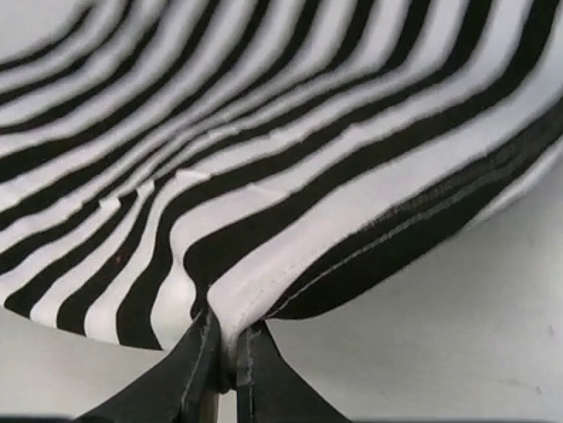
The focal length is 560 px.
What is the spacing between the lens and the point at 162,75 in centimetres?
44.3

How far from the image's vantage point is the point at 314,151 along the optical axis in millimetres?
351

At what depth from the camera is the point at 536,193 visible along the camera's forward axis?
1.062 feet

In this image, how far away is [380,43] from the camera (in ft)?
1.228

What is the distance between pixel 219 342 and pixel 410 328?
24.5cm

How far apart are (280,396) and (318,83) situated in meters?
0.320

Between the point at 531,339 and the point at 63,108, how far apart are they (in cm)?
39.2

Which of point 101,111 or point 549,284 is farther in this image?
point 101,111

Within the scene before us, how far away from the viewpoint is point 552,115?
32.2 cm

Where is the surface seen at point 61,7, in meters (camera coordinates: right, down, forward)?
(-0.201, -0.185, 0.514)

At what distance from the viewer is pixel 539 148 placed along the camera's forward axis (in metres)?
0.317

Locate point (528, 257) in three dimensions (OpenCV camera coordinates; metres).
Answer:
(0.140, 0.027, 0.320)

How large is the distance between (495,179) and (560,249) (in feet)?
0.184

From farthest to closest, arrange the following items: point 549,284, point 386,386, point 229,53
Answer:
point 229,53
point 386,386
point 549,284

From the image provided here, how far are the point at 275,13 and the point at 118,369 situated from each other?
29.5 cm

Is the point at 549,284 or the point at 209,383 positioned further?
the point at 549,284

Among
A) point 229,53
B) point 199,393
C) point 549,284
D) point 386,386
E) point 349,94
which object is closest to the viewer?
point 199,393

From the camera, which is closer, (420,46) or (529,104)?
(529,104)

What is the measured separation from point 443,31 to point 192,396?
1.072 ft

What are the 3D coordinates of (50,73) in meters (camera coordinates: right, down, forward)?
(-0.206, -0.123, 0.496)

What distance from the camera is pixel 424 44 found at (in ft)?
1.188

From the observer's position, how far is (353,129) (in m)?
0.352

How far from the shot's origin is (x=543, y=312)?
31.2cm
